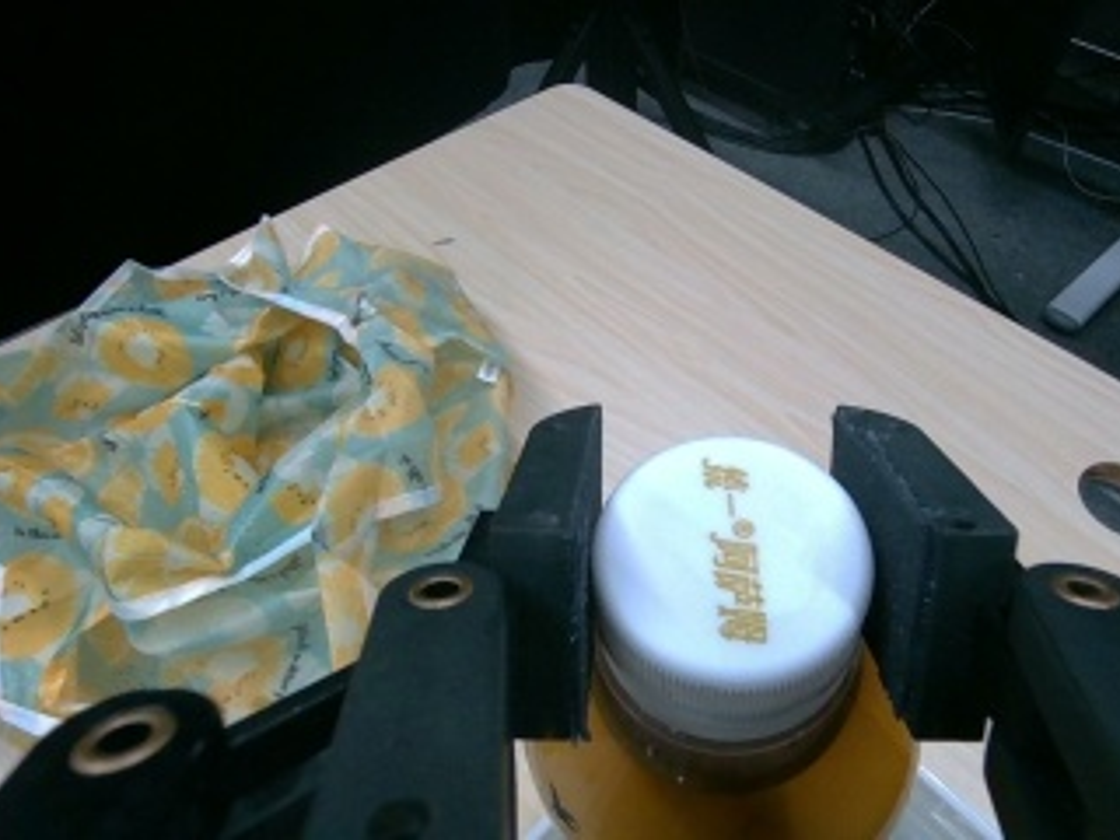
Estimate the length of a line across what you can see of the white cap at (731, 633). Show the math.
Real size ≈ 3.5 cm
Edges: (731, 439), (731, 740)
Size in the image = 740 - 439 = 301 px
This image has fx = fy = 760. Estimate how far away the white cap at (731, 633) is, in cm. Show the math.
Distance = focal length * real size / size in the image = 760 * 3.5 / 301 = 8.8 cm
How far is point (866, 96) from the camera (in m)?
1.66
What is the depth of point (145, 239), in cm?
118.7
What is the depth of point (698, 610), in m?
0.08
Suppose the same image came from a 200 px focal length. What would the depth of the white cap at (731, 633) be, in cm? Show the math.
Distance = focal length * real size / size in the image = 200 * 3.5 / 301 = 2.3 cm
